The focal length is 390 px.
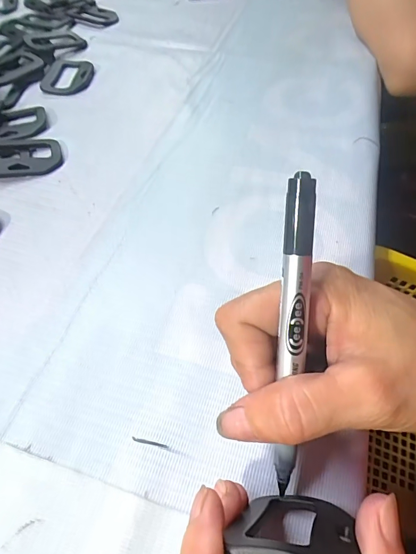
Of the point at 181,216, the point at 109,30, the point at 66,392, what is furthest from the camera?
the point at 109,30

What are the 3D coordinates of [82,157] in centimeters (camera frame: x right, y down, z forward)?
(-9.9, -9.4, 30.5)

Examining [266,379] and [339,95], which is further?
[339,95]

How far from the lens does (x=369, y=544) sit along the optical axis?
0.375 feet

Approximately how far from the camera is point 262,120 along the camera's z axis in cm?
33.4

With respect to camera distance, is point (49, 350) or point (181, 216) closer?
point (49, 350)

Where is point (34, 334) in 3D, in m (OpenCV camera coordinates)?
(-0.096, 0.032, 0.215)

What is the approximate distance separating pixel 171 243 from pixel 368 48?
31.8 cm

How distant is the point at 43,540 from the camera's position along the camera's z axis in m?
0.158

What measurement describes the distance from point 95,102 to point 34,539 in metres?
0.329

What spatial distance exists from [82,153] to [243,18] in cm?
28.1

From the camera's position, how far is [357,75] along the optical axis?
371mm

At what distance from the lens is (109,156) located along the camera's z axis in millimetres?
303

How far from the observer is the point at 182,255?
24.9 centimetres

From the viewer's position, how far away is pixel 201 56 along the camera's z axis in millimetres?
401

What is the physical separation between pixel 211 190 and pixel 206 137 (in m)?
0.063

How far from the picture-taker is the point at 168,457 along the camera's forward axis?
17.5 cm

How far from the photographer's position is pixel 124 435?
0.596ft

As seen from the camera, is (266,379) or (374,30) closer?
(266,379)

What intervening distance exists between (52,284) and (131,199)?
8.3 cm

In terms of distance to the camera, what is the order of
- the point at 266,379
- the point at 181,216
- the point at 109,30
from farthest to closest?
the point at 109,30 → the point at 181,216 → the point at 266,379

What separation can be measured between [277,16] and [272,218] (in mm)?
328

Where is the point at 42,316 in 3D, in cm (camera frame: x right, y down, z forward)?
(-9.4, 2.2, 22.3)
